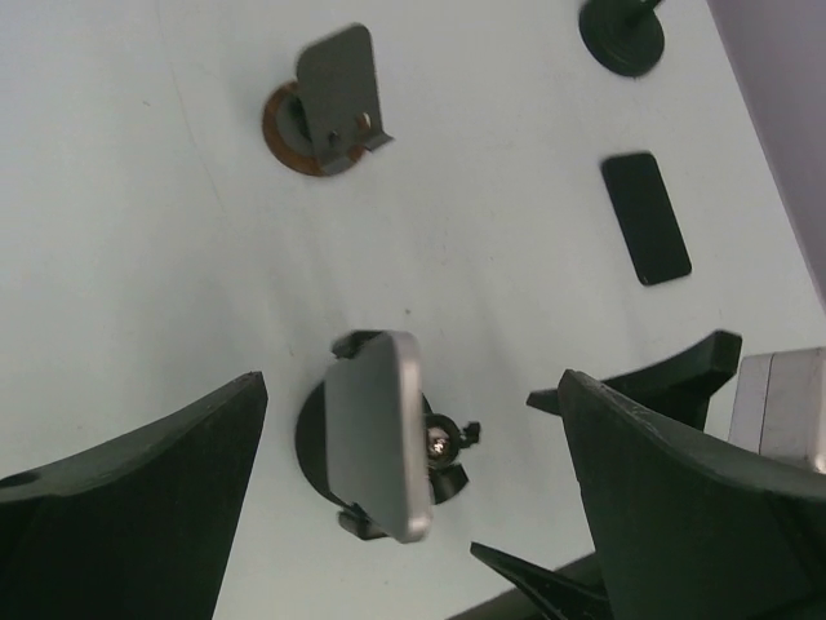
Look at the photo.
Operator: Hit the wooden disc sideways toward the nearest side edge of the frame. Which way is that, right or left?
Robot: left
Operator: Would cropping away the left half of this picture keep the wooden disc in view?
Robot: no
